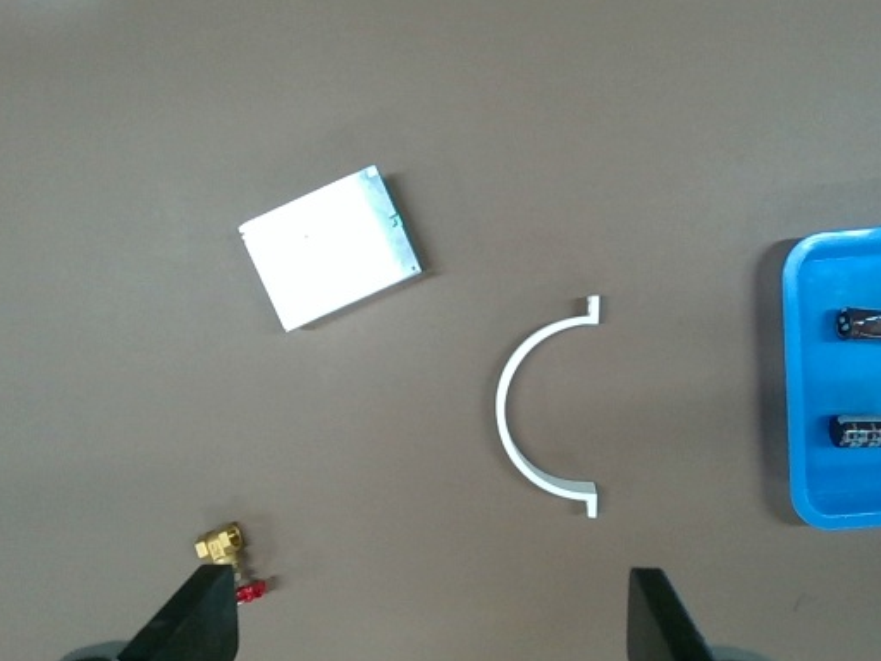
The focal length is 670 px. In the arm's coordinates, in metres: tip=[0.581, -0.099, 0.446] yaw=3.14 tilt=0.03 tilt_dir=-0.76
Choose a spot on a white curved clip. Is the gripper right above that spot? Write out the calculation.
White curved clip: pixel (558, 486)
Going straight down, the gripper lands at: (473, 385)
Error right in the picture ≈ 0.075 m
Error up in the picture ≈ -0.090 m
Picture right, in the arm's axes = (cos(yaw), sin(yaw)) = (cos(3.14), sin(3.14)) = (-1.000, 0.002)
Picture up, in the arm's axes = (-sin(yaw), cos(yaw)) = (-0.002, -1.000)
Move = error right * picture right + error up * picture up = 0.075 * (-1.000, 0.002) + (-0.090) * (-0.002, -1.000) = (-0.075, 0.090) m
New position = tip + move = (0.581, -0.099) + (-0.075, 0.090) = (0.506, -0.009) m
Length of the move = sqrt((-0.075)^2 + 0.090^2) = 0.117 m
Lined up (within 0.02 m)? 0.117 >= 0.02, so no
